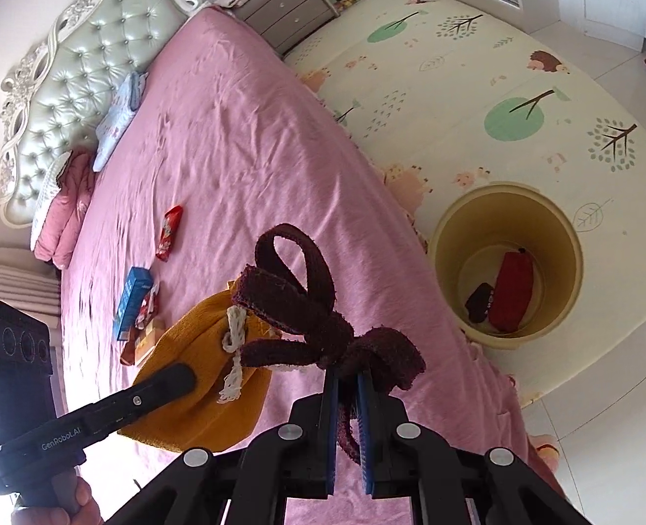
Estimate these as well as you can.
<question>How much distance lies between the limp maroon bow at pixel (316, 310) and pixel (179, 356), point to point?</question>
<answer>~10.0 cm</answer>
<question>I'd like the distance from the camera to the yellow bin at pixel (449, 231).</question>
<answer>~54.6 cm</answer>
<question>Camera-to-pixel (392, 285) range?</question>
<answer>~29.1 cm</answer>
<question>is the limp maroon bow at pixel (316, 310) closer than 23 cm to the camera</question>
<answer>yes</answer>
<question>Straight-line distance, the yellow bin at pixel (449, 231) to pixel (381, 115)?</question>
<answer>~62.3 cm</answer>
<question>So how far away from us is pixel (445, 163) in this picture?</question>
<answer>~80.8 cm</answer>
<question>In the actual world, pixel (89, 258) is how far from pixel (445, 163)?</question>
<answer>~139.5 cm</answer>
